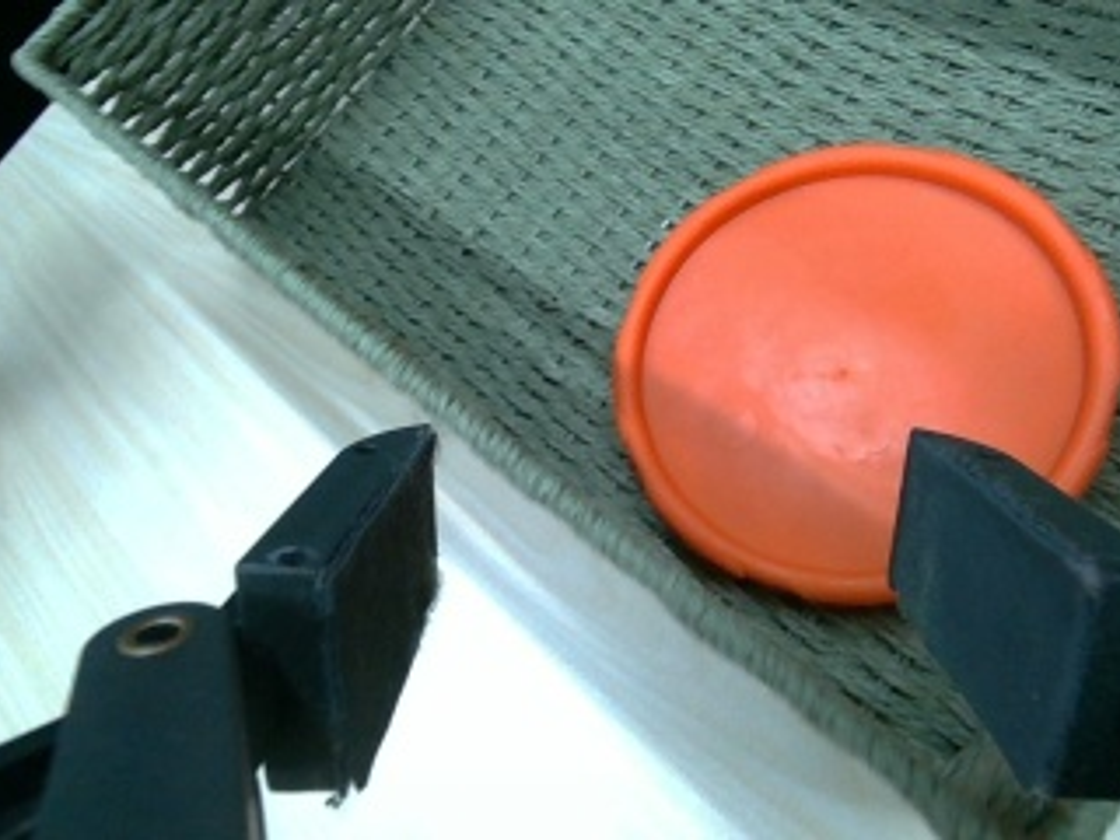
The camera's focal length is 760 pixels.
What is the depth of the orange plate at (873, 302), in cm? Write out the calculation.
Real size ~ 14.7 cm
Edges: (645, 489), (1076, 241)
Apparent size = sqrt((1076 - 645)**2 + (489 - 241)**2) = 497 px
Depth = focal length * real size / apparent size = 760 * 14.7 / 497 = 22.5 cm
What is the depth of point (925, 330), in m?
0.235
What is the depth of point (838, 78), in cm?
29.4
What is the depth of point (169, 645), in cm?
6.5
